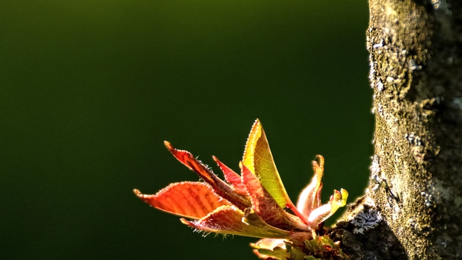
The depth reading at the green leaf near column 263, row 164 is 217 mm.
